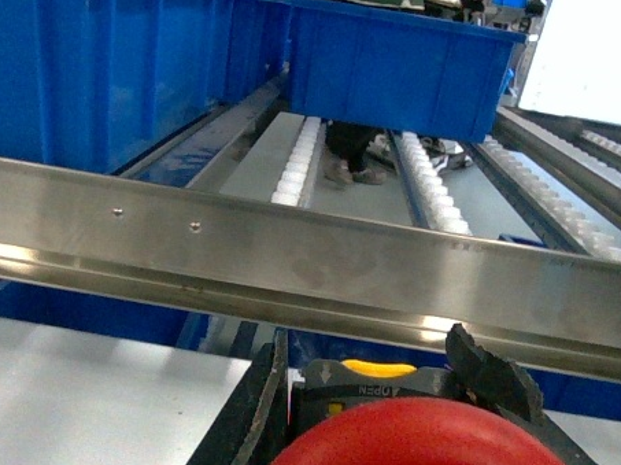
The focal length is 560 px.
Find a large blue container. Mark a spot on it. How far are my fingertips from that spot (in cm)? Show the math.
Where the fingertips would meet: pixel (362, 365), depth ≈ 10.0 cm
Large blue container: pixel (368, 66), depth ≈ 84.1 cm
Forward = object depth - fingertip depth = 84.1 - 10.0 = 74.1 cm
Right of the fingertips ≈ 7.2 cm
Down from the fingertips ≈ -28.8 cm
Total distance = √(forward² + right² + down²) = √(74.1² + 7.2² + (-28.8)²) = 79.8 cm
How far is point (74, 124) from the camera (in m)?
0.393
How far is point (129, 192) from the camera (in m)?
0.386
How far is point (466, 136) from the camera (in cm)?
88.5
